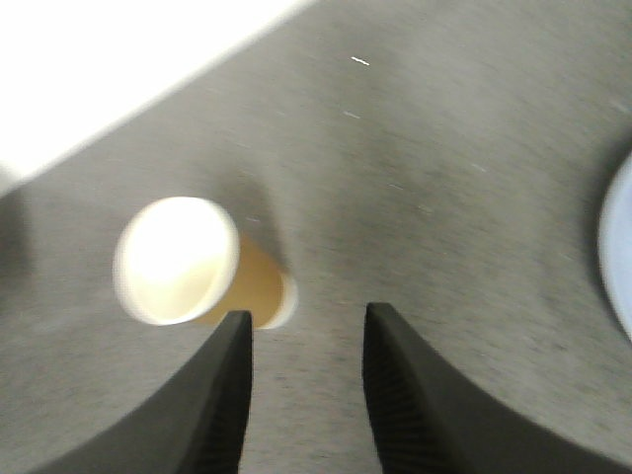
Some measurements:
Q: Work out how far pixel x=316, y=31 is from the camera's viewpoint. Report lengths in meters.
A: 0.501 meters
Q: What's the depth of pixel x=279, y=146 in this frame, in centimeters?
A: 47.8 centimeters
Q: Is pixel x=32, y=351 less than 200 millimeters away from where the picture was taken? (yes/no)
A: no
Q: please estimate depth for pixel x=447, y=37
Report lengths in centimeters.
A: 43.8 centimeters
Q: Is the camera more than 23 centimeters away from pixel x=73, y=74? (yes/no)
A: yes
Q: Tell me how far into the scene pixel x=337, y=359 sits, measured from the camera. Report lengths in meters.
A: 0.394 meters
